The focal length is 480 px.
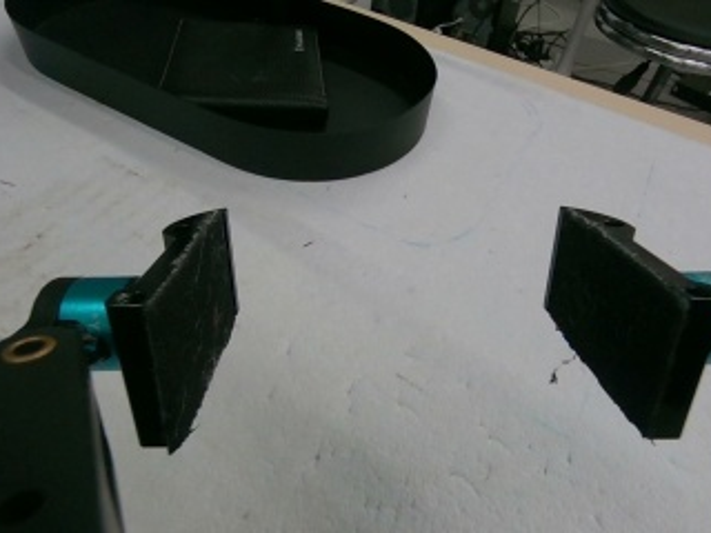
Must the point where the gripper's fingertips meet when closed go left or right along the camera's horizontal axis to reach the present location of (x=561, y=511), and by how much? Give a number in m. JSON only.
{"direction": "right", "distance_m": 0.057}

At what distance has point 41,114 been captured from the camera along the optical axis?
0.275 metres

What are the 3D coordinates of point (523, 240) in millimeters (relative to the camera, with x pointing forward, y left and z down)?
(237, -82, -12)

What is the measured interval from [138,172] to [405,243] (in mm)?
142

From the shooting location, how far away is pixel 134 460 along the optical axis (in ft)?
0.502

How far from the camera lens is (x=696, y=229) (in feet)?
0.833

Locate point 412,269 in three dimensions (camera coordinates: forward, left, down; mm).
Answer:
(218, -25, 2)

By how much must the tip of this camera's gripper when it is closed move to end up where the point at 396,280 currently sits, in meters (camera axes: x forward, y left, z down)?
(0.101, -0.010, 0.000)

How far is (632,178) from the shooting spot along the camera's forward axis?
0.917 feet

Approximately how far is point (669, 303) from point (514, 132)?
251 millimetres

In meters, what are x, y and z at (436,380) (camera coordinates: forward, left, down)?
(0.181, -0.030, 0.043)

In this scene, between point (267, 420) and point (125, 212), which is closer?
point (267, 420)

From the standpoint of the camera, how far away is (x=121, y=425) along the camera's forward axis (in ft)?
0.526

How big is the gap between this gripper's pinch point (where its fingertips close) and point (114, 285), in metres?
0.058

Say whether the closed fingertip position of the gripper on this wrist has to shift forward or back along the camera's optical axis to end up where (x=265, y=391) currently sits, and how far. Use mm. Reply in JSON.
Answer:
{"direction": "forward", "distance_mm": 60}

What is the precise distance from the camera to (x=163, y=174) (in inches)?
9.77

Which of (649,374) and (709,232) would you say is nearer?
(649,374)

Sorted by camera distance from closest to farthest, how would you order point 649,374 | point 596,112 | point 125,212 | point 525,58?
point 649,374, point 125,212, point 596,112, point 525,58

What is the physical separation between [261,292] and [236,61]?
0.573 feet

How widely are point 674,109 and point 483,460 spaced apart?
6.374 ft

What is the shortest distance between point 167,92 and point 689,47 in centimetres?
87.6

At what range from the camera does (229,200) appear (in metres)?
0.239

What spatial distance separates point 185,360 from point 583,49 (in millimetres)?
2219

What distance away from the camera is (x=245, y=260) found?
21.3 centimetres

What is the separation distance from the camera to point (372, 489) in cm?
15.4

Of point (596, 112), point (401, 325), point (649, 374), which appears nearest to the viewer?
point (649, 374)

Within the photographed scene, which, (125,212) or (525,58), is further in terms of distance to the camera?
(525,58)
